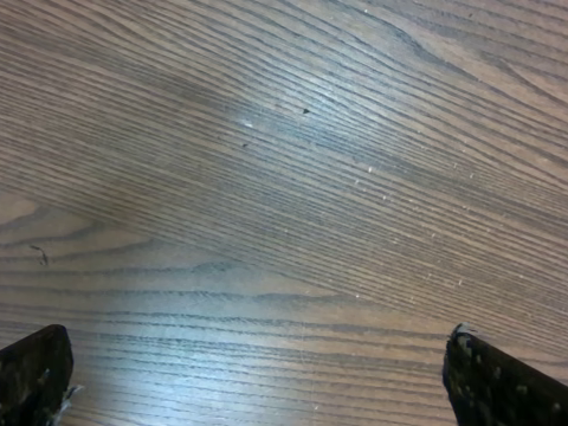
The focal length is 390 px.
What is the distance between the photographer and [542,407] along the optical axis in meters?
0.07

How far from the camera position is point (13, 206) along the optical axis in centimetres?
20.6

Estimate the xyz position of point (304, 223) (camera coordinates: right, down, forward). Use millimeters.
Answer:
(12, 6, 233)

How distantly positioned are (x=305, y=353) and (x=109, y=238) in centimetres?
14.2

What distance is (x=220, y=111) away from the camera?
0.21 meters

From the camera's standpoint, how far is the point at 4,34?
19.0 centimetres

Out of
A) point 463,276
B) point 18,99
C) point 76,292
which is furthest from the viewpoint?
point 463,276

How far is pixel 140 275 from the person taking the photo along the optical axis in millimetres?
224

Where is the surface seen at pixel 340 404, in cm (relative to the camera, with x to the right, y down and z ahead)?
(3.8, 13.0, 26.2)

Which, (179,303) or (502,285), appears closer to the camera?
(179,303)

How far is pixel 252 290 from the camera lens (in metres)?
0.24

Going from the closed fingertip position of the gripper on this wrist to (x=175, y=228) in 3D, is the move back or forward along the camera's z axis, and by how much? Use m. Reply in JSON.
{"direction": "forward", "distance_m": 0.127}

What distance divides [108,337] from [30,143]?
12.2cm

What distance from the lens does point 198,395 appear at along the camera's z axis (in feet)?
0.81

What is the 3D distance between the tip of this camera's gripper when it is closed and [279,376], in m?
0.17

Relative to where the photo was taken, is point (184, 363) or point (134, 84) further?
point (184, 363)

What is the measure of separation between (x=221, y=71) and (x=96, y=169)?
0.291 ft

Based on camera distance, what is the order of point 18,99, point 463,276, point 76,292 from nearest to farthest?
point 18,99
point 76,292
point 463,276

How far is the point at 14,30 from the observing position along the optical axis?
0.19 meters

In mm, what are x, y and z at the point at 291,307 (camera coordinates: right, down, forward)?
(4, 59, 243)

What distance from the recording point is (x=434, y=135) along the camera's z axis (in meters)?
0.23

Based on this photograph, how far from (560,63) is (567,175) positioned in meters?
0.07

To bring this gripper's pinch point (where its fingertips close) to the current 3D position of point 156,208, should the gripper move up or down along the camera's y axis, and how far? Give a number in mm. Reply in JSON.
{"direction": "up", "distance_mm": 36}

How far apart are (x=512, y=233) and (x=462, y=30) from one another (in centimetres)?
13.0

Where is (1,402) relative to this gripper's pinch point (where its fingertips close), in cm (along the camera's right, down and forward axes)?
(-4.6, 0.2, -2.7)

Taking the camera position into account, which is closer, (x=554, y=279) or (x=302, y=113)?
(x=302, y=113)

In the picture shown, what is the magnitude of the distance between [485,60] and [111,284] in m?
0.26
